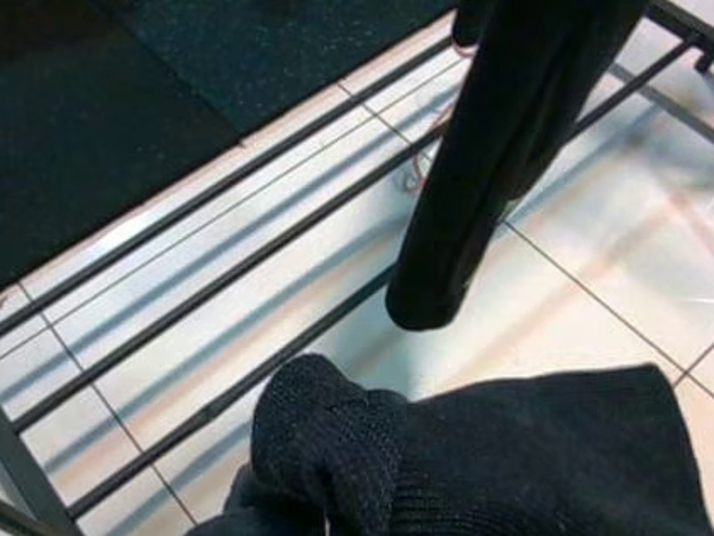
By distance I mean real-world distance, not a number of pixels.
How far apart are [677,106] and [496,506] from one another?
115.0 cm

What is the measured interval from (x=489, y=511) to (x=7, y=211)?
3.224ft

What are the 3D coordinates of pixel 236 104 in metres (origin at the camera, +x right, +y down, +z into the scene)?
(-0.182, -0.244, 1.043)

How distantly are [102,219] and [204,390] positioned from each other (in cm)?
29.1

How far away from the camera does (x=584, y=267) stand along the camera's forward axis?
94.0 centimetres

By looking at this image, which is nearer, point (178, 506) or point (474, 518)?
point (474, 518)

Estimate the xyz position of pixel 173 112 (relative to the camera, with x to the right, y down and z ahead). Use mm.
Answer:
(-274, -229, 1029)

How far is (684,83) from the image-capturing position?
1.119 m

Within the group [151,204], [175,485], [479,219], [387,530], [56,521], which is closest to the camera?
[387,530]

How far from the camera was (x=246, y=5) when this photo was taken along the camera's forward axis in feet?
3.788

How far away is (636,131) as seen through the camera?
41.75 inches

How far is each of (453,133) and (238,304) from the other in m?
0.556

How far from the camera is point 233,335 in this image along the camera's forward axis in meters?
0.864

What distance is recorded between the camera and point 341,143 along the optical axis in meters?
1.041

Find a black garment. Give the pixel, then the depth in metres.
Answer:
[528,491], 0.086 metres

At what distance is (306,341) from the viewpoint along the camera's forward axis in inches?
29.83

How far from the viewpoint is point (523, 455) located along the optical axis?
9.3cm

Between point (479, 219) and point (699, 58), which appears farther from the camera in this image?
point (699, 58)
